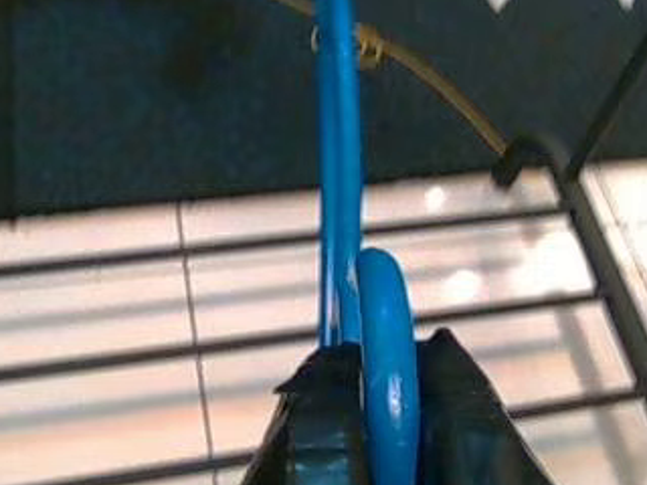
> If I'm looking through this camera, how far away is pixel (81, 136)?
About 95.0 cm from the camera.
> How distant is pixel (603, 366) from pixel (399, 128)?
I'd say 37.5 cm.
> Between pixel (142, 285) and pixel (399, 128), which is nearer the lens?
Pixel (142, 285), by the look of it.
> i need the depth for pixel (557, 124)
I'd estimate 107.9 cm.
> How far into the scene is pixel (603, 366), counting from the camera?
Around 93.5 cm.
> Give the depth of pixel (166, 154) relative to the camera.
Around 95.5 cm.
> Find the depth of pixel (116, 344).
84.4 cm from the camera.
